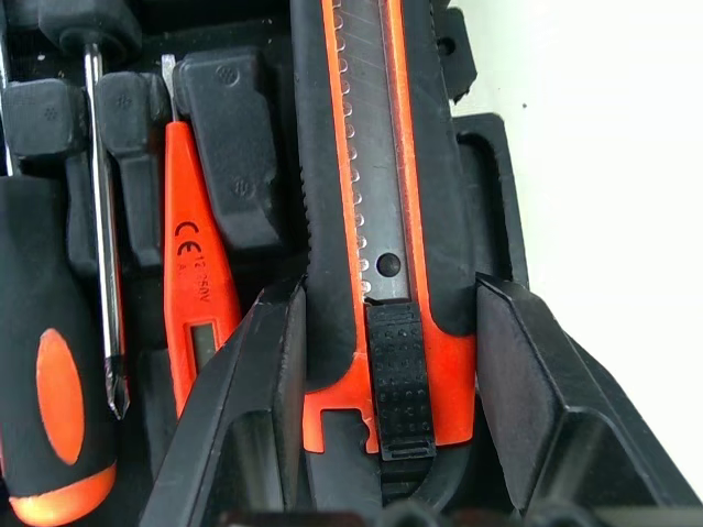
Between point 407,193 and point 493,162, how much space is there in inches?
0.82

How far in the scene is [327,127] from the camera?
0.103 m

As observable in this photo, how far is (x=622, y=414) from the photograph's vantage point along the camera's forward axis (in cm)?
6.1

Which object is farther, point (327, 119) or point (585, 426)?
point (327, 119)

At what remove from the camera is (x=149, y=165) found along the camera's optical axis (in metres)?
0.107

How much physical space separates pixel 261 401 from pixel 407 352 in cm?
4.1

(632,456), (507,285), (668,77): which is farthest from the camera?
(668,77)

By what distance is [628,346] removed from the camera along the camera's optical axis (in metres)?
0.125

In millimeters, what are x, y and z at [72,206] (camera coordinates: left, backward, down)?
(70, -107, -14)

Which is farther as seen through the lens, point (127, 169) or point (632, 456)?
point (127, 169)

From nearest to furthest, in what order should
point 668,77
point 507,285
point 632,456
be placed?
point 632,456 < point 507,285 < point 668,77

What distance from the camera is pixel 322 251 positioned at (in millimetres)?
100

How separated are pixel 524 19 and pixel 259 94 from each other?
8.9 centimetres

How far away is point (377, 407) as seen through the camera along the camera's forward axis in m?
0.094

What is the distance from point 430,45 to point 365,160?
0.032m

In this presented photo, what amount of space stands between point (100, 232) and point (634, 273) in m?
0.147

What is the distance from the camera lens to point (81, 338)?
0.103 m

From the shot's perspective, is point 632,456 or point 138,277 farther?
point 138,277

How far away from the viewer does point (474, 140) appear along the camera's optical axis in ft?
0.330

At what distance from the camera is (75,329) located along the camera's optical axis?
0.338ft

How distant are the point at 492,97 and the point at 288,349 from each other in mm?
101

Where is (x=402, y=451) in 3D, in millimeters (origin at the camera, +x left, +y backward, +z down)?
(-11, -94, 41)

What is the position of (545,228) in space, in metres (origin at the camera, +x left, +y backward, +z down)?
(-0.057, -0.128, -0.010)
